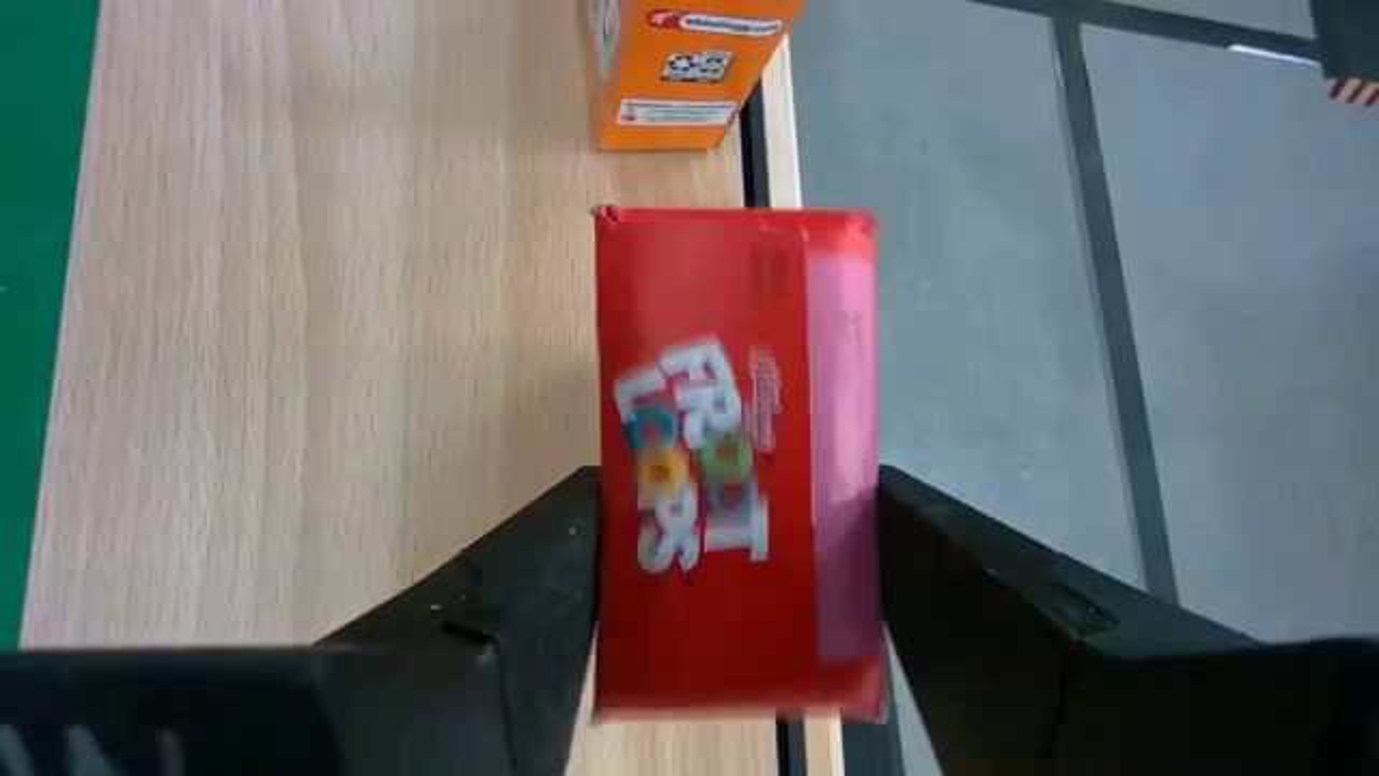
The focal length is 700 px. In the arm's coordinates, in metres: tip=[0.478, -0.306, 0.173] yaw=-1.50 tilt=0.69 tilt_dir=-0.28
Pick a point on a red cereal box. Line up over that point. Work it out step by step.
Red cereal box: at (737, 464)
Spot straight below the gripper: (752, 502)
Gap right in the image ≈ -0.008 m
Gap up in the image ≈ 0.003 m
Image right, in the arm's axes = (cos(yaw), sin(yaw)) = (cos(-1.50), sin(-1.50)) = (0.071, -0.997)
Image up, in the arm's axes = (-sin(yaw), cos(yaw)) = (0.997, 0.071)
Move = gap right · image right + gap up · image up = -0.008 · (0.071, -0.997) + 0.003 · (0.997, 0.071) = (0.002, 0.008) m
Goal = tip + move = (0.478, -0.306) + (0.002, 0.008) = (0.480, -0.298) m
Distance to move = √(0.002² + 0.008²) = 0.008 m
Lined up to begin with (within 0.02 m)? 0.008 < 0.02, so yes
